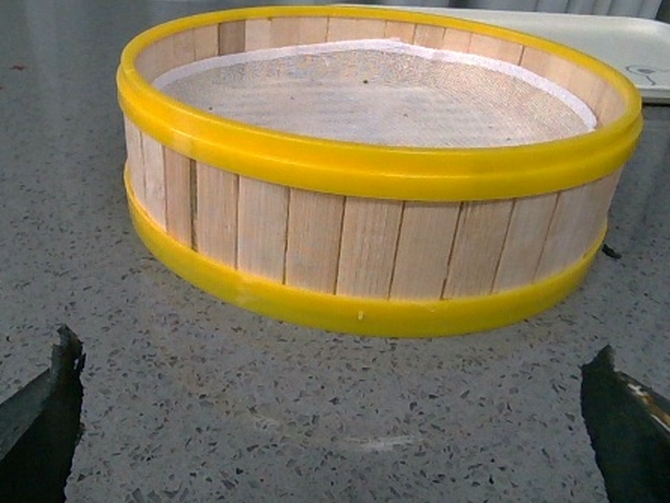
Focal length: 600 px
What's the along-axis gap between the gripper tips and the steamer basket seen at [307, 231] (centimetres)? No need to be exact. 9 centimetres
